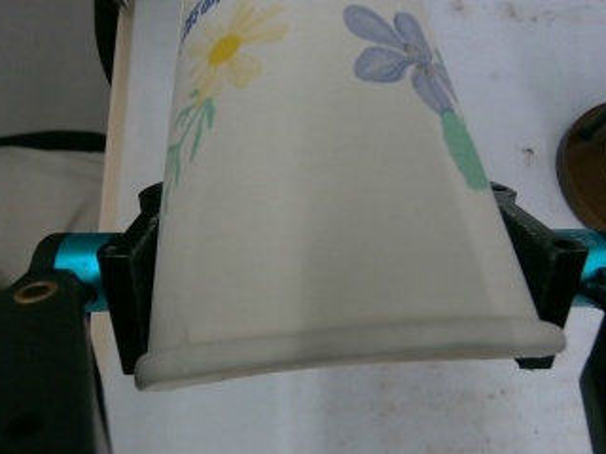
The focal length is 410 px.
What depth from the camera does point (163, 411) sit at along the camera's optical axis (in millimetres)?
207

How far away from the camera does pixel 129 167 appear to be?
257 mm

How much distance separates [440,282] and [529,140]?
0.24m

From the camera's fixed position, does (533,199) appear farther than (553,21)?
No

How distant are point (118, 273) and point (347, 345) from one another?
45mm

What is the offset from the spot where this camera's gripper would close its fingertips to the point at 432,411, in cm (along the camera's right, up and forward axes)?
(6.0, -8.6, 9.6)

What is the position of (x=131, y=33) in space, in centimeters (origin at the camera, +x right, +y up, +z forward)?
(-12.6, 14.3, 29.7)

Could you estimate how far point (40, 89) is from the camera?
3.337 feet

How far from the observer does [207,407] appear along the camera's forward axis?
0.681ft

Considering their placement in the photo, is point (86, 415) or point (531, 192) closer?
point (86, 415)

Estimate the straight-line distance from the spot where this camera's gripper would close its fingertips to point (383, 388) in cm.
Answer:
13.0

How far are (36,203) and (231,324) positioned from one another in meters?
0.39

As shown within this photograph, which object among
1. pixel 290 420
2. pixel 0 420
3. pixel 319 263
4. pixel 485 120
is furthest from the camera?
pixel 485 120

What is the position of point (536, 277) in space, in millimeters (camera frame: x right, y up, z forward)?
(48, -10, 85)

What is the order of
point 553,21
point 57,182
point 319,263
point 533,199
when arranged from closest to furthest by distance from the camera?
point 319,263, point 533,199, point 553,21, point 57,182

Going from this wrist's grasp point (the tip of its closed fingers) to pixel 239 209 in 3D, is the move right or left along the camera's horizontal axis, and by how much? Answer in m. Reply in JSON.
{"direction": "left", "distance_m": 0.017}

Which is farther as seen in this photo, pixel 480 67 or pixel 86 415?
pixel 480 67

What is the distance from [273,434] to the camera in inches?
8.03

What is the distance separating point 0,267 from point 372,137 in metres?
0.41

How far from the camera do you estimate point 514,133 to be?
26.8cm

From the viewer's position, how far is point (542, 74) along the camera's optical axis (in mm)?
285

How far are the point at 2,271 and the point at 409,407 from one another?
36.5 centimetres

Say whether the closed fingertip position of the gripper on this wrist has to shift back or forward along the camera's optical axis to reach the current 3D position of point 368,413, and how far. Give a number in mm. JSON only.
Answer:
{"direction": "forward", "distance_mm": 95}

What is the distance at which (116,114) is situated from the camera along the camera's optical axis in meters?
0.27

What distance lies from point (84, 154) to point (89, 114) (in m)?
0.66

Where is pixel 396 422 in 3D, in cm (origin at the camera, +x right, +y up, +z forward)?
(4.7, -9.8, 20.6)

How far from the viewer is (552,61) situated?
289 mm
